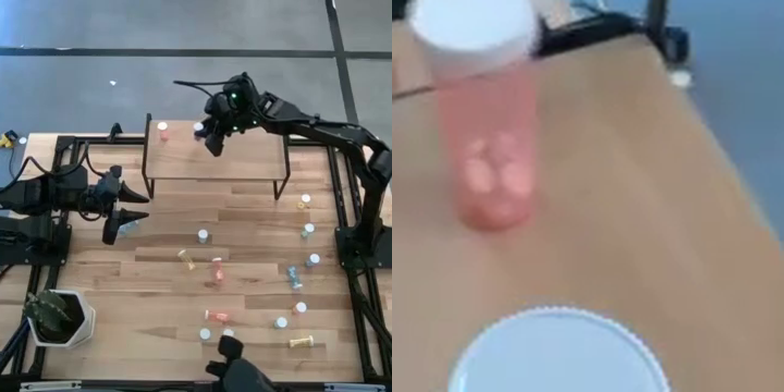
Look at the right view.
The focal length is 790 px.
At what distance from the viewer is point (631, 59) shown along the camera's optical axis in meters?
0.249

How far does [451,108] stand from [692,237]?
7.0 centimetres

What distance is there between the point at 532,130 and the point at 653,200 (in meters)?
0.040

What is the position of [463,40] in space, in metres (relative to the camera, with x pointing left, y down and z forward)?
(0.026, -0.031, 0.162)

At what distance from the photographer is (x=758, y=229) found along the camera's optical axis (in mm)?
209

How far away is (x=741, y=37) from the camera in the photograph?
1801 millimetres

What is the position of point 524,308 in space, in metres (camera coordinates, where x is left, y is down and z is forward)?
(0.016, 0.027, 0.191)

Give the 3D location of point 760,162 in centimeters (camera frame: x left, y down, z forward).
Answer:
(-32.1, -6.0, 157.4)

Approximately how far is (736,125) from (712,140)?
56.44 inches

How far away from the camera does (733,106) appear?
65.76 inches

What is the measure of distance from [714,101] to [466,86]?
1.543 meters

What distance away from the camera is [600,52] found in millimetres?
252

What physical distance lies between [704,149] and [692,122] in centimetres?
1.1

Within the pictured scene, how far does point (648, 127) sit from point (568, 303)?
6.3 centimetres

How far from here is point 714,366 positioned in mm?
183

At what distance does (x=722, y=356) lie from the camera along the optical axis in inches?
7.26

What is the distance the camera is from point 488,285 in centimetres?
19.5

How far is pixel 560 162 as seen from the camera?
0.728 feet
